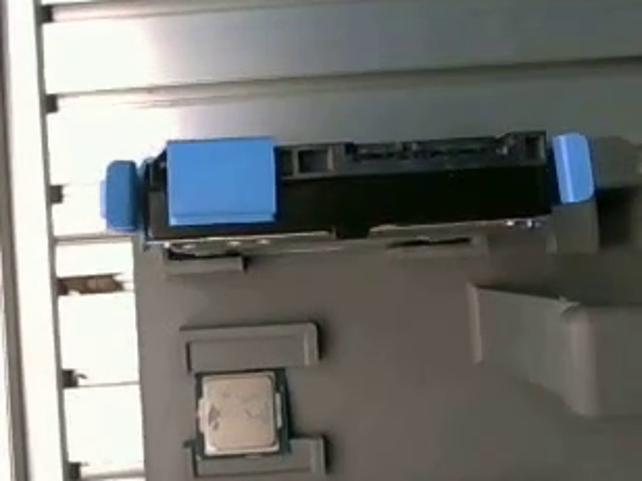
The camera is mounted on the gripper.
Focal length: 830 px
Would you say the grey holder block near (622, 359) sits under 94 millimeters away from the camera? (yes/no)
no

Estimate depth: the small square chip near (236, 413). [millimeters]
Around 340 millimeters.

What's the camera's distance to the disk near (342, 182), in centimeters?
About 20.3 centimeters from the camera.

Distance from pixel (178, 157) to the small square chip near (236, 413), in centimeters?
About 17.0 centimeters, straight-line.

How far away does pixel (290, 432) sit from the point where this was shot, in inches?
The depth is 13.7 inches.

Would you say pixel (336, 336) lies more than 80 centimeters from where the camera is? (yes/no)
no

